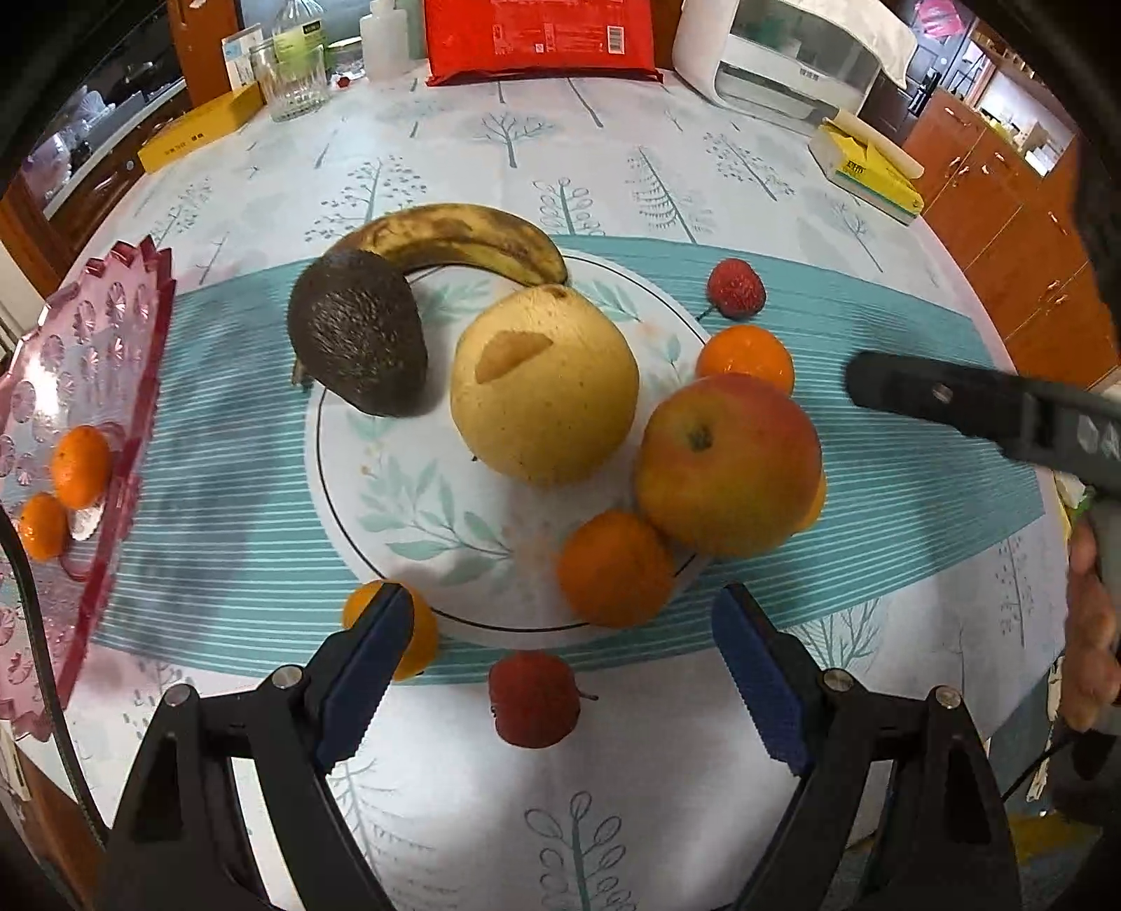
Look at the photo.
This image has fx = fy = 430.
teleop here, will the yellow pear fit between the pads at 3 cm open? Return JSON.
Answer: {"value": false}
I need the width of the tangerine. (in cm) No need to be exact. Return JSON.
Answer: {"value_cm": 4}
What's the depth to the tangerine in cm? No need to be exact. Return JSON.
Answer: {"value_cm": 13}
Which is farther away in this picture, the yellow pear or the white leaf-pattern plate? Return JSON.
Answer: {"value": "white leaf-pattern plate"}
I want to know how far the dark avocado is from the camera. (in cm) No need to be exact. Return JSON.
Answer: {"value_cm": 14}
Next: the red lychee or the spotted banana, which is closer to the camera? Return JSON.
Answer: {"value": "red lychee"}
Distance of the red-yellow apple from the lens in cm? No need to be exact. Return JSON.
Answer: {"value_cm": 12}
